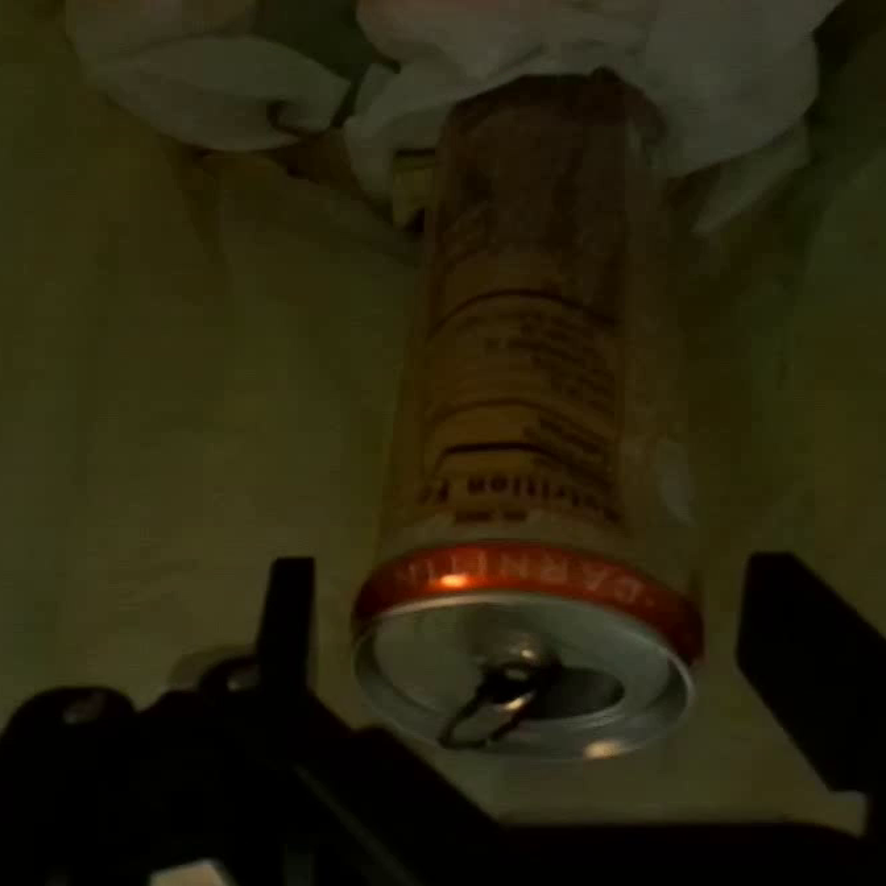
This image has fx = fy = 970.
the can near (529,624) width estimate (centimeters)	4.7
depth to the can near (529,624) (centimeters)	13.8
